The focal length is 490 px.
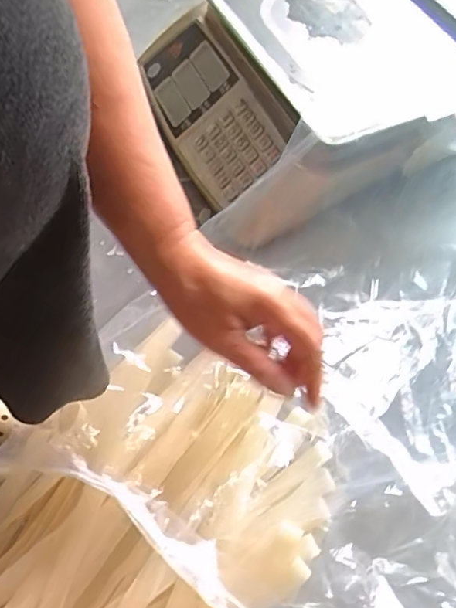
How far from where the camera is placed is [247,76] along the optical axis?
1.940 feet

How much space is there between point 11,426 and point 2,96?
1.091 feet

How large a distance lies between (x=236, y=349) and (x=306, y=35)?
17.40 inches

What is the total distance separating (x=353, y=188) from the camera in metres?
0.52

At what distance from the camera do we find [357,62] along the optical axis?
61.3 centimetres

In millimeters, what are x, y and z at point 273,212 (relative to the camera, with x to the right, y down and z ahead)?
(48, -89, 505)

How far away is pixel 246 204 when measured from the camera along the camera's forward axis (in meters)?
0.48

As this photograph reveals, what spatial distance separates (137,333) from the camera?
448 millimetres

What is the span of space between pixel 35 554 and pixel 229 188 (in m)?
0.39

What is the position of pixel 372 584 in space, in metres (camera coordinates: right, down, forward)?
(0.083, 0.161, 0.257)

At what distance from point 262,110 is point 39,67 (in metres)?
0.42

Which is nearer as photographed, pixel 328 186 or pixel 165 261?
pixel 165 261

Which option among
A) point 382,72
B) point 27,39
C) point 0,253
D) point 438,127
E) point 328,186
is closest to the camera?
point 27,39

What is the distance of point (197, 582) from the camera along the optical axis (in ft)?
0.88

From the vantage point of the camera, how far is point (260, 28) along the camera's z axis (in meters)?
0.61

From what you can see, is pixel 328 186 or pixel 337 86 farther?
pixel 337 86

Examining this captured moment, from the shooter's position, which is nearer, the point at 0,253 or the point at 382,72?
the point at 0,253

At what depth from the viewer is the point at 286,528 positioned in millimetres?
359

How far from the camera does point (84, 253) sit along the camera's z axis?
0.773 ft

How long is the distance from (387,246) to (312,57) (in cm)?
24.3

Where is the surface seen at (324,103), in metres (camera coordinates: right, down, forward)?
(0.127, -0.250, 0.652)

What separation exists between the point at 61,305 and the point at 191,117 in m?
0.41

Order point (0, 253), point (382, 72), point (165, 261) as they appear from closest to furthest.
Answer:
point (0, 253) → point (165, 261) → point (382, 72)
